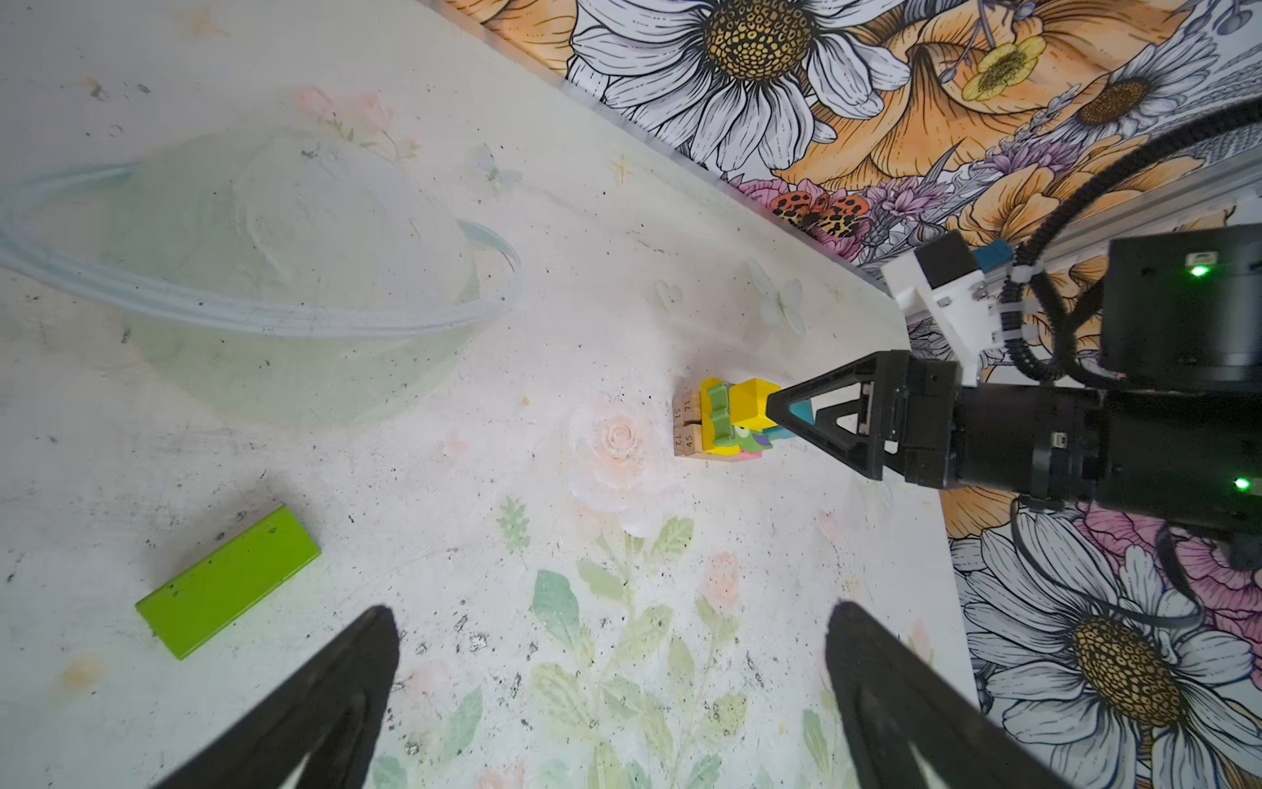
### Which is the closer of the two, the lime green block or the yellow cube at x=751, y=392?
the lime green block

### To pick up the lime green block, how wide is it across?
2.9 cm

